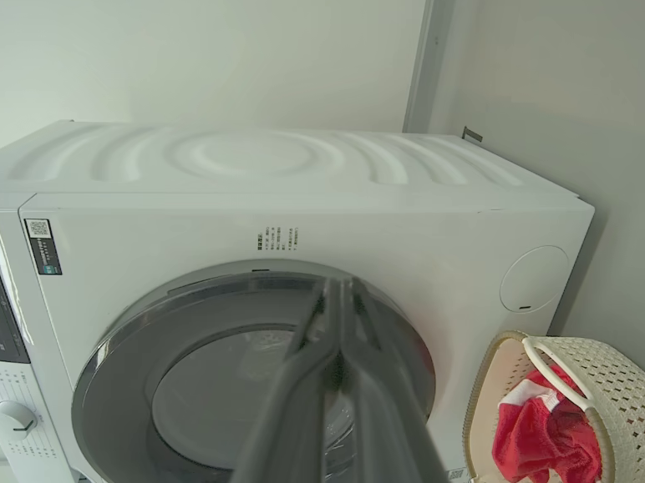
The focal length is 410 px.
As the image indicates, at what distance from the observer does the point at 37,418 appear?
1.428 feet

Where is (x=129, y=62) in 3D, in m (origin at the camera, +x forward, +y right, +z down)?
(0.801, -0.374, -0.349)

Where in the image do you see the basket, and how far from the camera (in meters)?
(643,420), 0.353 meters

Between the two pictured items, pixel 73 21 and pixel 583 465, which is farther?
pixel 73 21

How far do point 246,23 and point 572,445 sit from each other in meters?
0.86

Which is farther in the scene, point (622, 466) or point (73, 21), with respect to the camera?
point (73, 21)

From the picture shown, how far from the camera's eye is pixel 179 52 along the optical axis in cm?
80.9

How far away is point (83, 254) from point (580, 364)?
0.47 metres

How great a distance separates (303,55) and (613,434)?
2.651 ft

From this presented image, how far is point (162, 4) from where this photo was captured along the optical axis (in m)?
0.77

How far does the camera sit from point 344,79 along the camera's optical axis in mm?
890

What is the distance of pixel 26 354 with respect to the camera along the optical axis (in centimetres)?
40.1

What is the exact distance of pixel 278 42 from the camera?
844 mm

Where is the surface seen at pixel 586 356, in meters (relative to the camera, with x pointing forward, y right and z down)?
(0.400, 0.260, 0.114)

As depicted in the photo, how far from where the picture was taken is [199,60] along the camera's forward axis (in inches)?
32.35

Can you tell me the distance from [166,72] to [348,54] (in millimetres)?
374

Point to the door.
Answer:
(167,403)

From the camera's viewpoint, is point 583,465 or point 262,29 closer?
point 583,465

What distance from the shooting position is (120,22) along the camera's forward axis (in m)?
0.76
